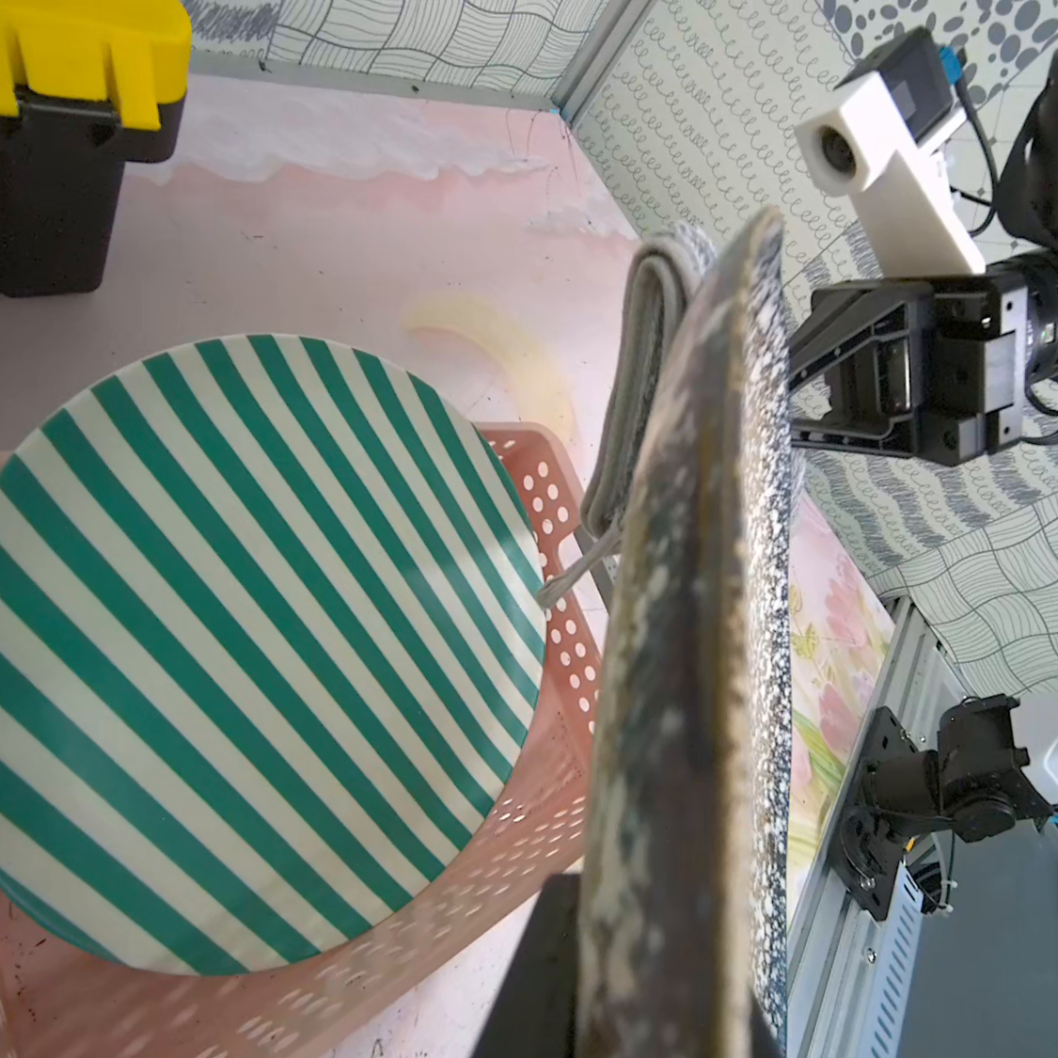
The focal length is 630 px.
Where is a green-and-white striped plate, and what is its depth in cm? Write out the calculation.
Position in the image: (222, 664)
Edge pixels: (162, 352), (302, 959)
Apparent size = sqrt((302 - 162)**2 + (959 - 352)**2) = 623 px
Actual size ~ 24.1 cm
Depth = focal length * actual size / apparent size = 630 * 24.1 / 623 = 24.4 cm
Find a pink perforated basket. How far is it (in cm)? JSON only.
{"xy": [24, 976], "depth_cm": 22.4}
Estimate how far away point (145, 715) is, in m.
0.237
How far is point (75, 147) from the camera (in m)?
0.242
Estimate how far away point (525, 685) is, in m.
0.373
